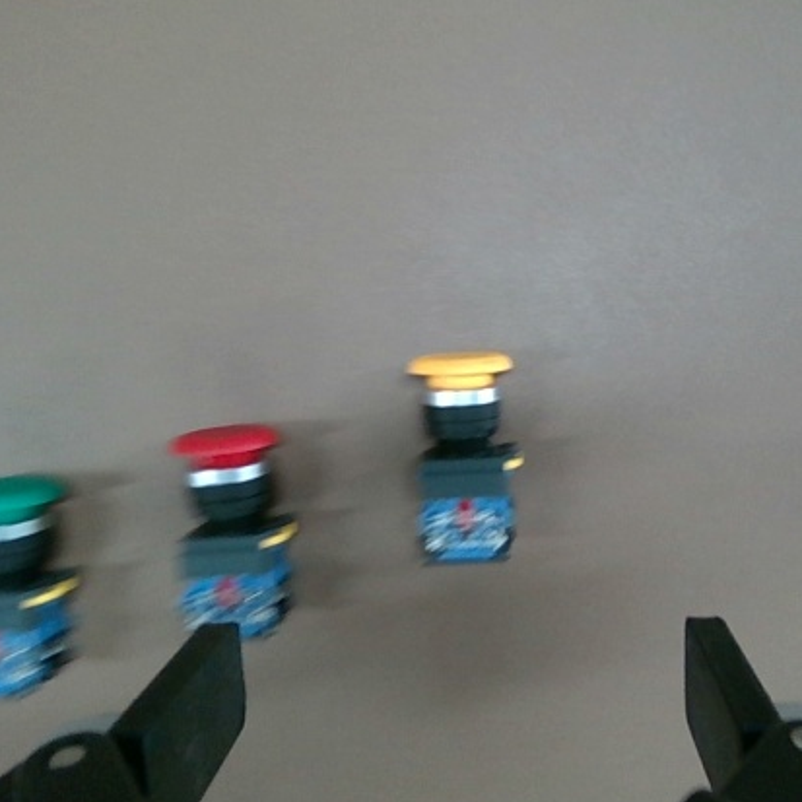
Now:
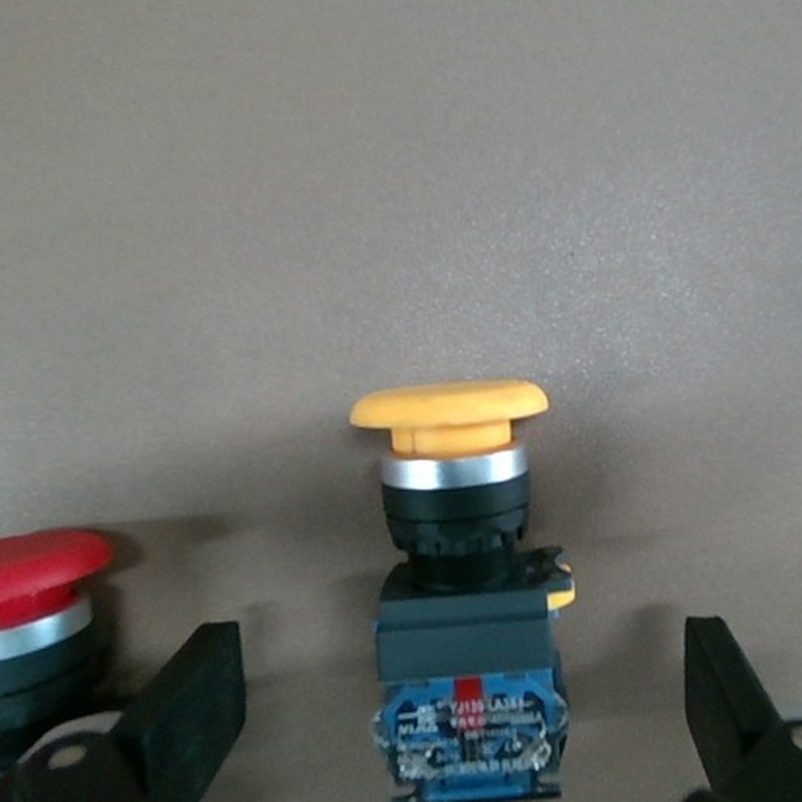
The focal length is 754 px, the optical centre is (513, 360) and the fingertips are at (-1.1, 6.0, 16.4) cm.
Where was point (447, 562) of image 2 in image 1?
[457, 442]
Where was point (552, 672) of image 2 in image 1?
[508, 499]
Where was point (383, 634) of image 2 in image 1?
[423, 477]
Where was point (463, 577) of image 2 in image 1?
[463, 449]
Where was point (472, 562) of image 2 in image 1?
[468, 442]
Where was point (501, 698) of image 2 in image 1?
[482, 510]
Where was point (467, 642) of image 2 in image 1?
[466, 483]
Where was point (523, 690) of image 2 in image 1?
[492, 507]
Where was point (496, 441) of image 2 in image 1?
[482, 383]
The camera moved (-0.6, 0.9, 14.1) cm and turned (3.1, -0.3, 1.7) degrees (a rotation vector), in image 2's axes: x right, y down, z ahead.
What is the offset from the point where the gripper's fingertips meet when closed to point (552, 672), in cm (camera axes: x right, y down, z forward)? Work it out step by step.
Match in image 1: (508, 499)
Lens distortion: small
Corrected for the turn = (508, 499) rotated by (-3.1, 0.3, -1.7) degrees = (517, 542)
Disparity in y = 542 - 672 = -130 px
Pixels from centre = 542 - 360 = 182 px
Depth = (focal length * move down - pixels from centre * move ahead) / disparity = (754 * 0.9 - 182 * 14.1) / (-130) = (678.6 - 2566.2) / (-130) = -1887.6 / (-130) = 14.5 cm
Right of the camera = (x - centre x) * depth / focal length = (552 - 513) * 14.5 / 754 = 0.8 cm
Down from the camera = (y - centre y) * depth / focal length = (672 - 360) * 14.5 / 754 = 6.0 cm
From the fingertips = (right, down, depth) - fingertips = (0.8, 6.0, 14.5) - (-1.1, 6.0, 16.4) = (1.9, 0.0, -1.9) cm
If I closed now, would that point be between the fingertips? yes
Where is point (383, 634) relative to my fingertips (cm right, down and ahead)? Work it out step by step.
Match in image 1: (423, 477)
Lens distortion: small
Corrected for the turn = (423, 477) rotated by (-3.1, 0.3, -1.7) degrees = (430, 522)
Disparity in y = 522 - 634 = -112 px
Pixels from centre = 522 - 360 = 162 px
Depth = (focal length * move down - pixels from centre * move ahead) / disparity = (754 * 0.9 - 162 * 14.1) / (-112) = (678.6 - 2284.2) / (-112) = -1605.6 / (-112) = 14.3 cm
Right of the camera = (x - centre x) * depth / focal length = (383 - 513) * 14.3 / 754 = -2.5 cm
Down from the camera = (y - centre y) * depth / focal length = (634 - 360) * 14.3 / 754 = 5.2 cm
From the fingertips = (right, down, depth) - fingertips = (-2.5, 5.2, 14.3) - (-1.1, 6.0, 16.4) = (-1.4, -0.8, -2.1) cm
If I closed now, would that point be between the fingertips? maybe
